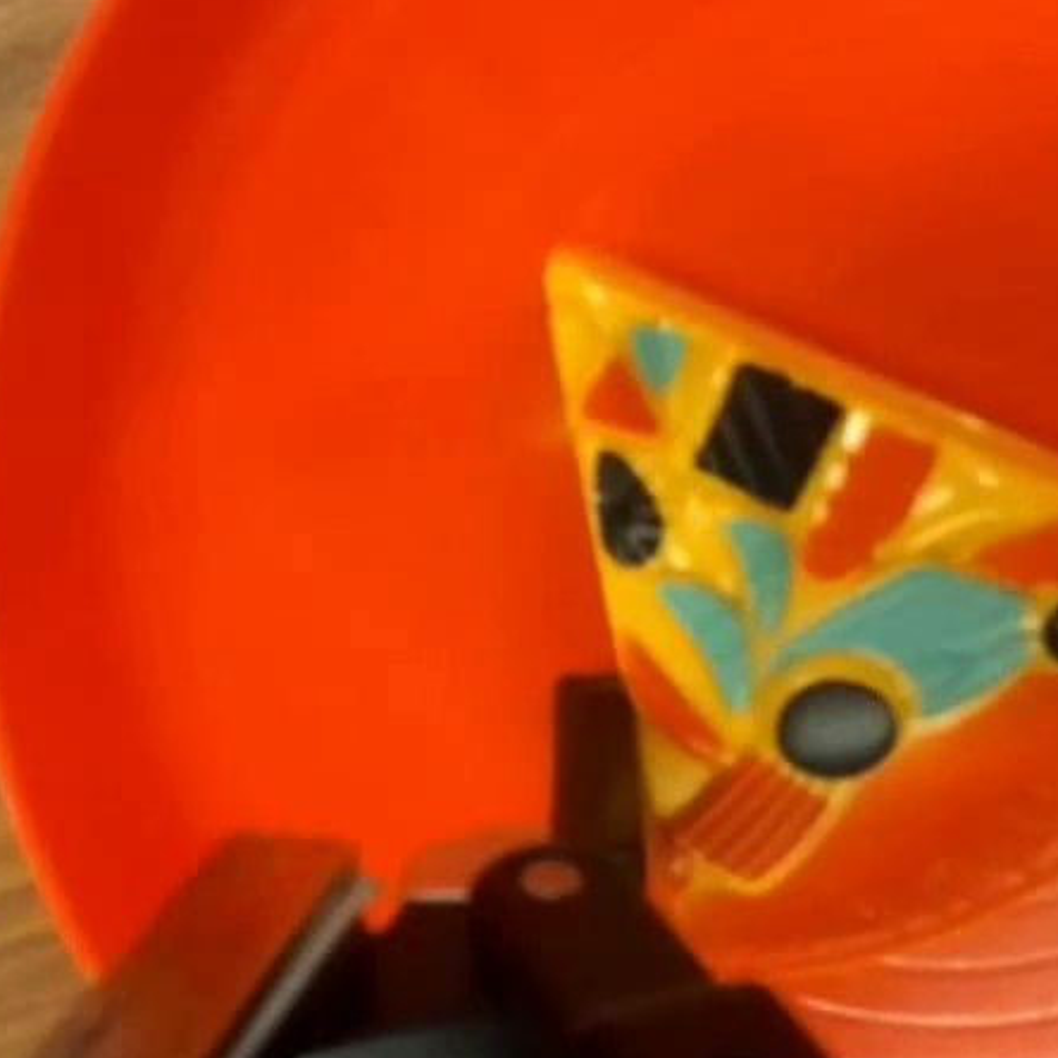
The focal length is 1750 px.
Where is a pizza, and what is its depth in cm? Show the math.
Location: (913, 630)
Edges: (704, 922), (930, 399)
Size in pixels = √((930 - 704)² + (922 - 399)²) = 570 px
Actual size ≈ 5.2 cm
Depth = focal length × actual size / size in pixels = 1750 × 5.2 / 570 = 16.0 cm
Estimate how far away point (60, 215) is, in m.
0.155
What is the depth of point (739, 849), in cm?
15.9
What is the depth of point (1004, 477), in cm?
14.9
